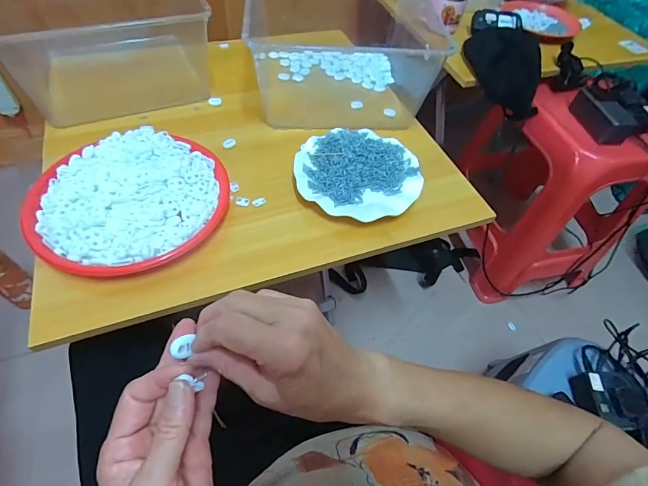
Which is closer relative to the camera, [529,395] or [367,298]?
[529,395]

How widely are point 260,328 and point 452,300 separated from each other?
0.885 m

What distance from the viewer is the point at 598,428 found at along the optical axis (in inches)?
11.00

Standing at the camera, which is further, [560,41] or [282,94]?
[560,41]

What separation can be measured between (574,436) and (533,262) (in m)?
0.728

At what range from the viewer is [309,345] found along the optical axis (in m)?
0.224

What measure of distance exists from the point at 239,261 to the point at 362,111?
34.7cm

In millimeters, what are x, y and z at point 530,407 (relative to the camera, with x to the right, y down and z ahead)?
(165, 131, 289)

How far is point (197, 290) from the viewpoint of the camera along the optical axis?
484mm

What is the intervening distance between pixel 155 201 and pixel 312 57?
44.9cm

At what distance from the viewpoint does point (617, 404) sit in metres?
0.518

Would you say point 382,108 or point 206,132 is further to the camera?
point 382,108

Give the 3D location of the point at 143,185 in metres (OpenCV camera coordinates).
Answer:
(-0.229, -0.073, 0.462)

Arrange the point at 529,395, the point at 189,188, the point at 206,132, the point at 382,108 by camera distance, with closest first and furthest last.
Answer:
1. the point at 529,395
2. the point at 189,188
3. the point at 206,132
4. the point at 382,108

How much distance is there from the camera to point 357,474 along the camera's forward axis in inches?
12.91

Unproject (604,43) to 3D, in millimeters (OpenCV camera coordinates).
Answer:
(721, -515, 936)

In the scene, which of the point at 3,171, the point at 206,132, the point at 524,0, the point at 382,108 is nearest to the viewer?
the point at 206,132

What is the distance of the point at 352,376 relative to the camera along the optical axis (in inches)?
9.78

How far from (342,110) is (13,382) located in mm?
896

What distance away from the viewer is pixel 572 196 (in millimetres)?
756

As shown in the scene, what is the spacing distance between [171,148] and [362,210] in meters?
0.281

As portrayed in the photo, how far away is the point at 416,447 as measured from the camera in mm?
364

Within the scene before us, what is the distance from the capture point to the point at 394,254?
0.994 meters
